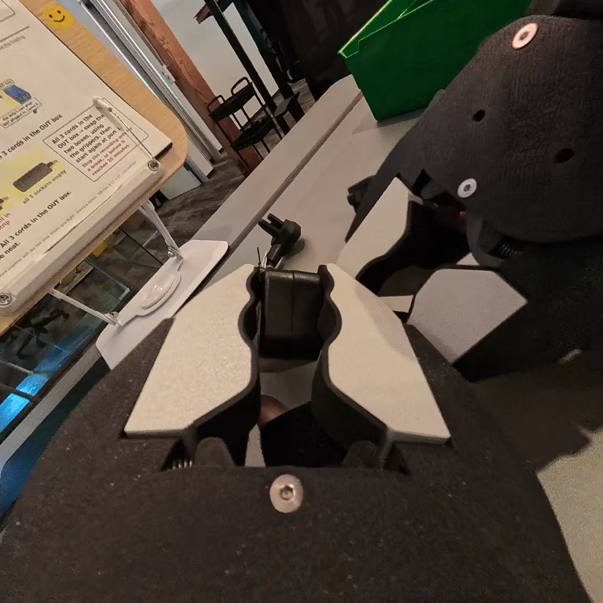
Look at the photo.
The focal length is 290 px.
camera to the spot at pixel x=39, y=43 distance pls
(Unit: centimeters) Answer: about 28.0 centimeters
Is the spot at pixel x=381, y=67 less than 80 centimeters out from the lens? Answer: yes
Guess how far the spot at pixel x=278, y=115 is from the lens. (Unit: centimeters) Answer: about 126.2 centimeters
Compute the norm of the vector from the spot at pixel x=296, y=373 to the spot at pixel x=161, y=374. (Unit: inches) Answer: about 5.9 inches
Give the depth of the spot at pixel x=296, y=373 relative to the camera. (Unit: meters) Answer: about 0.218 meters
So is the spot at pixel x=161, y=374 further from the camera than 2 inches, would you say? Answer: yes
